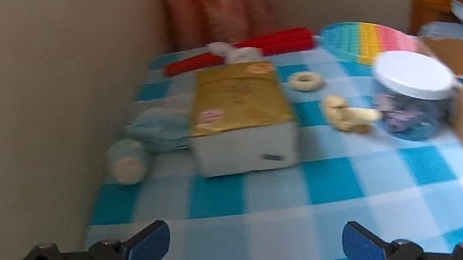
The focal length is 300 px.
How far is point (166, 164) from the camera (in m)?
0.319
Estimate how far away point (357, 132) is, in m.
0.329
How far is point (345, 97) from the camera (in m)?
0.389
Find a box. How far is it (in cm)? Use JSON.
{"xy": [243, 123], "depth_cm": 25.9}
